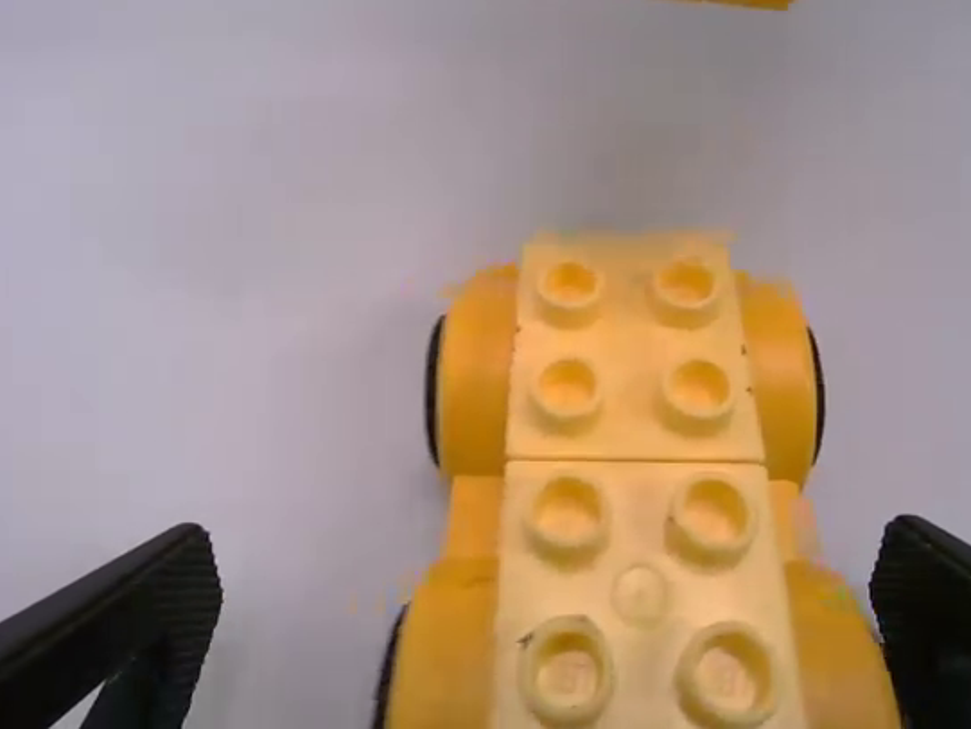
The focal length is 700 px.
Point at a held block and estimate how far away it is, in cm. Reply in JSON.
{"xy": [641, 593], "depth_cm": 7.6}
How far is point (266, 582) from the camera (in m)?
0.115
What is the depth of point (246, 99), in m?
0.197
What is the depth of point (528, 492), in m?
0.081
